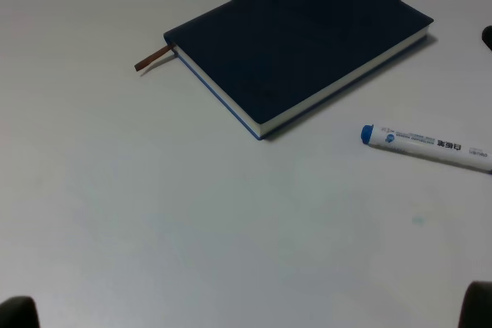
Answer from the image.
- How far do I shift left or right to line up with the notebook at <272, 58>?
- Laterally, the notebook at <272, 58> lies away from the gripper tips by 0.04 meters to the right.
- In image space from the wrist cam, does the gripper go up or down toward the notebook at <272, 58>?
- As shown by the wrist cam, the gripper reaches the notebook at <272, 58> in aim by moving up.
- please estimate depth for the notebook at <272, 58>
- The notebook at <272, 58> has a depth from the camera of 0.47 meters.
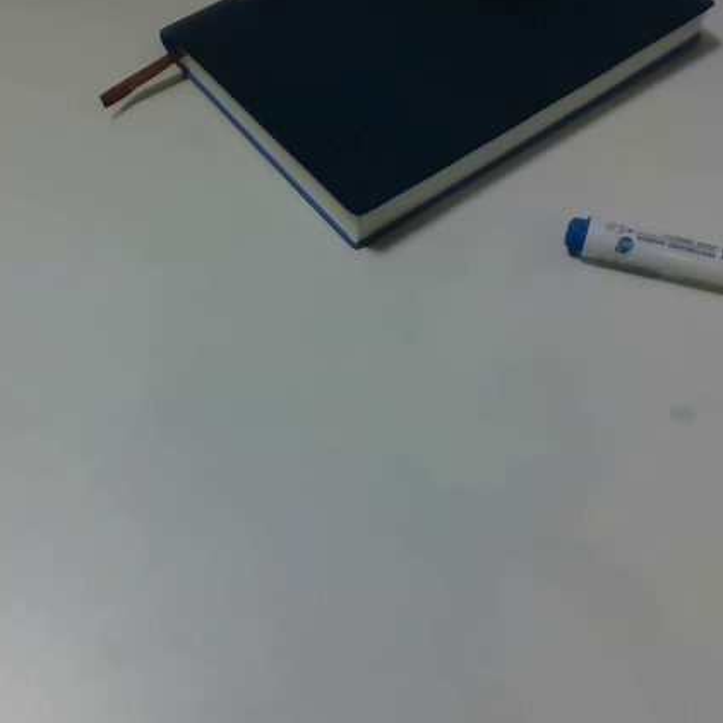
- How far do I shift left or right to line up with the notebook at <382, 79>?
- Laterally, the notebook at <382, 79> lies away from the gripper tips by 0.04 meters to the right.
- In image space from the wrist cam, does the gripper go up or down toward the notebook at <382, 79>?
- As shown by the wrist cam, the gripper reaches the notebook at <382, 79> in aim by moving up.
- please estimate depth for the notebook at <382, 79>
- The notebook at <382, 79> has a depth from the camera of 0.47 meters.
